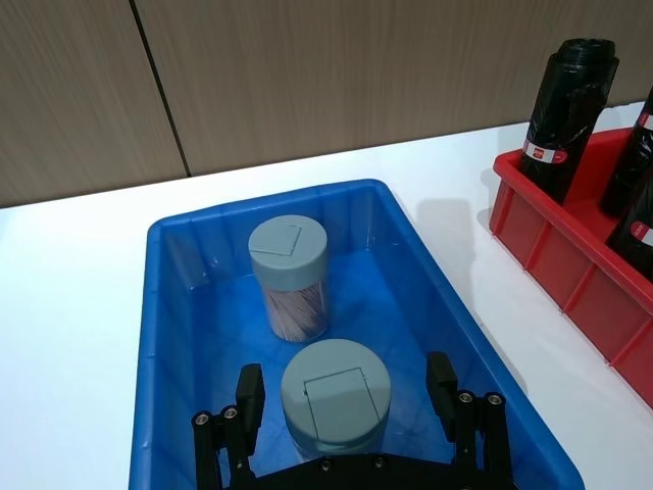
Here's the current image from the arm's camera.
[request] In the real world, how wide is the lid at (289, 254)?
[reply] 0.044 m
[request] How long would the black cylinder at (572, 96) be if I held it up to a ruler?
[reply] 0.103 m
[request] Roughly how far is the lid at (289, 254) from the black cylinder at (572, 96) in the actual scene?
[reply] 0.209 m
